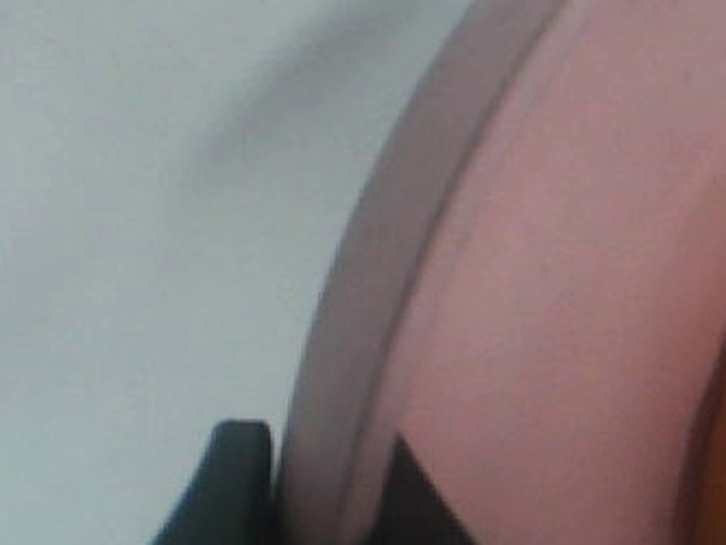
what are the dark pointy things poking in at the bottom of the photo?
the gripper's finger tips
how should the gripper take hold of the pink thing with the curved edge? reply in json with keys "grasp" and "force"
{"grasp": "close the fingers on either side of the rim", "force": "gentle but firm enough that it doesn't slip"}
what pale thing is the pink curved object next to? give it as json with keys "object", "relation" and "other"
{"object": "pink curved object", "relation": "next to", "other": "plain whitish surface"}
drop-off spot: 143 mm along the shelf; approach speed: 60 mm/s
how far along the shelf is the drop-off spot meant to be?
the drop-off spot is set at 143 mm along the shelf.
How far is the pink plate at <578, 236> from where the picture was taken? Reply in plain English.
Estimated at 13.2 cm.
what is distance between the surface at <153, 140> and the pink plate at <578, 236>
Reply in plain English.
approx 13.7 cm
